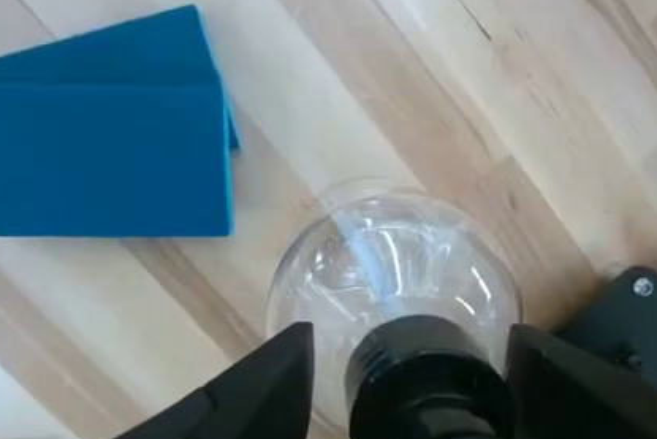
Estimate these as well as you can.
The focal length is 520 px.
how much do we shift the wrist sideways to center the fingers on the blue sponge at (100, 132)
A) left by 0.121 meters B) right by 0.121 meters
A)

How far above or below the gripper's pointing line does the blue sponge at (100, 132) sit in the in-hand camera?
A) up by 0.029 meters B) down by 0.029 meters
A)

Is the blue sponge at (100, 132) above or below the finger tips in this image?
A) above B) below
A)

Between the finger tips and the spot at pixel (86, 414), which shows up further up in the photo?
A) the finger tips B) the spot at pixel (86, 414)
A)

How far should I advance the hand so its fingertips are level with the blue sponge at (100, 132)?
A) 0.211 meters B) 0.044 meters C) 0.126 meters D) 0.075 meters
C)

